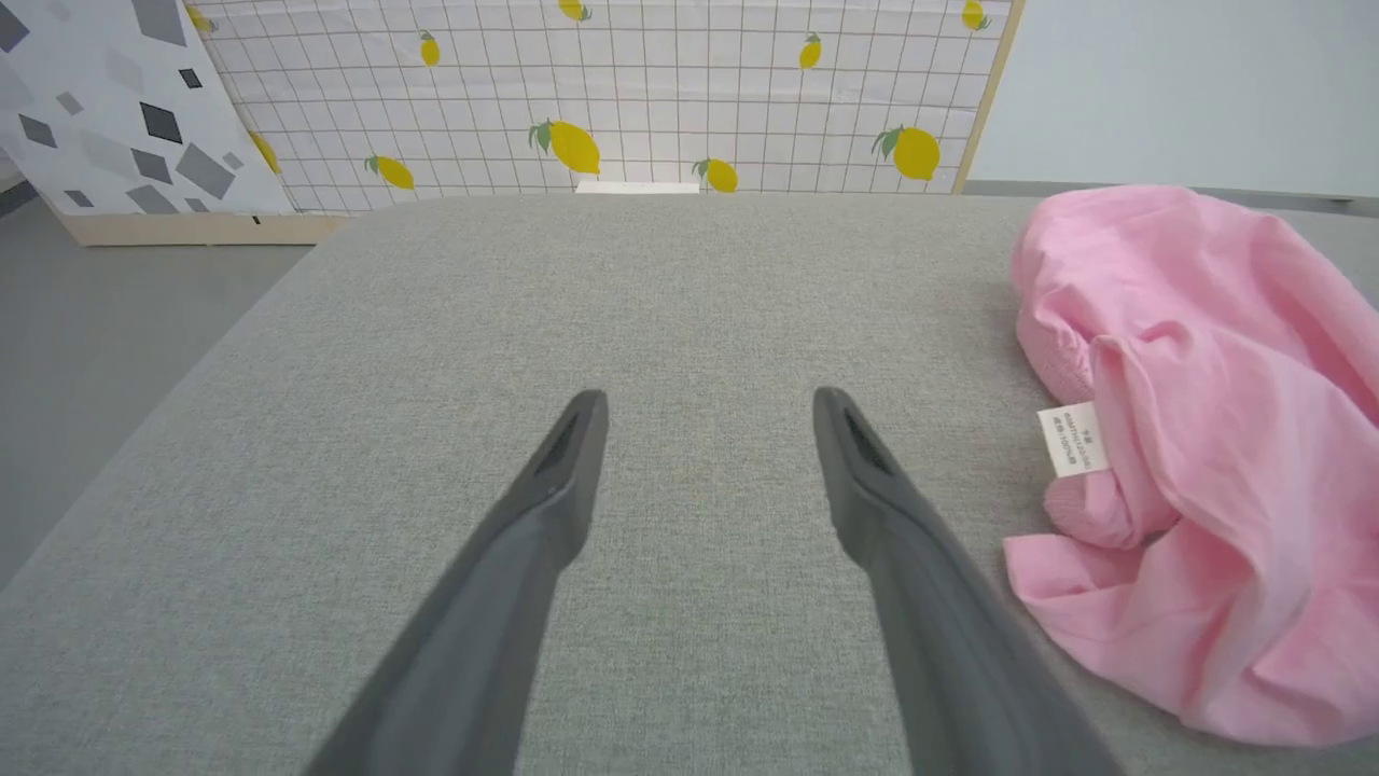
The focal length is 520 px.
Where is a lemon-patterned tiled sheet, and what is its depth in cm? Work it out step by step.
Pixel: (409, 100)
Endpoints: (236, 106), (978, 106)
Span in pixels = 978 − 236 = 742 px
Actual span ≈ 124.2 cm
Distance from the camera = focal length × actual span ÷ span in pixels = 520 × 124.2 ÷ 742 = 87.0 cm
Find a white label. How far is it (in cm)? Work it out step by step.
Pixel: (1070, 424)
Endpoints: (1065, 407), (1082, 473)
Span in pixels = √((1082 − 1065)² + (473 − 407)²) = 68 px
Actual span ≈ 2.5 cm
Distance from the camera = focal length × actual span ÷ span in pixels = 520 × 2.5 ÷ 68 = 19.1 cm
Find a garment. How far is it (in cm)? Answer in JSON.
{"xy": [1175, 632], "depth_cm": 15.7}
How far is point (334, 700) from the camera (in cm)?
17.9
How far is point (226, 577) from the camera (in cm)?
20.9
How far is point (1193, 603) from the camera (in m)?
0.153
